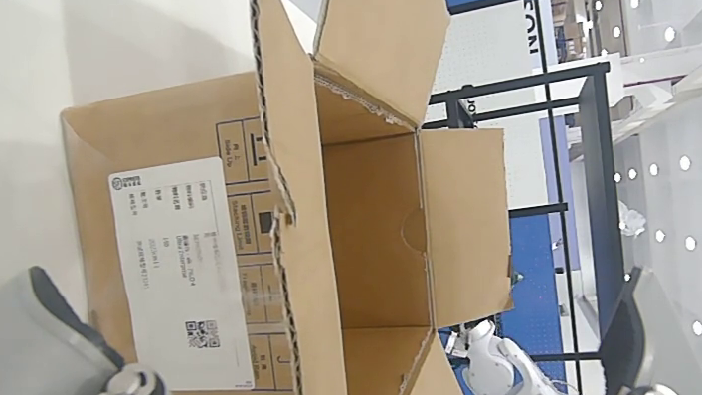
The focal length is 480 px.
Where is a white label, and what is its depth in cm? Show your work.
Position in the image: (171, 212)
Edges: (164, 165), (197, 389)
Span in the image = √((197 − 164)² + (389 − 165)²) = 226 px
Physical span ≈ 12.8 cm
Distance = focal length × physical span / span in the image = 480 × 12.8 / 226 = 27.2 cm
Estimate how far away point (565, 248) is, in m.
3.289
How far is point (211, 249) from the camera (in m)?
0.260
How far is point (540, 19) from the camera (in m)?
3.088
